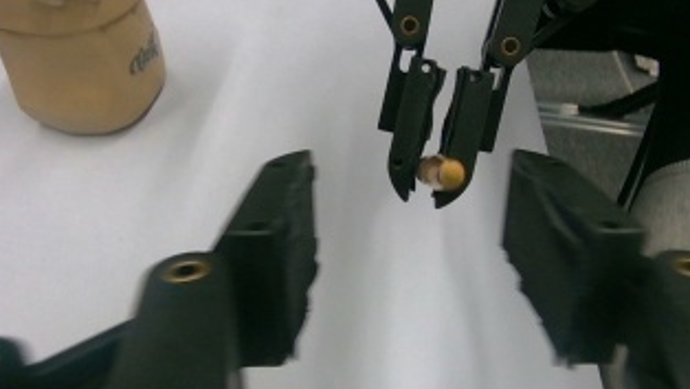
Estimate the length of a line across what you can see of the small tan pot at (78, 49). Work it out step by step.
True size ~ 7.4 cm
Edges: (2, 59), (146, 5)
Apparent size = sqrt((146 - 2)**2 + (59 - 5)**2) = 154 px
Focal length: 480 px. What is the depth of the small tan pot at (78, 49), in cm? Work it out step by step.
Depth = focal length * true size / apparent size = 480 * 7.4 / 154 = 23.1 cm
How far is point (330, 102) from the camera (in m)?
0.305
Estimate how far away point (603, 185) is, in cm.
118.5
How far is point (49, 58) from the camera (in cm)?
23.1
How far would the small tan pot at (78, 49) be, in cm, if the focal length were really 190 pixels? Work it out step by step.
Depth = focal length * true size / apparent size = 190 * 7.4 / 154 = 9.1 cm
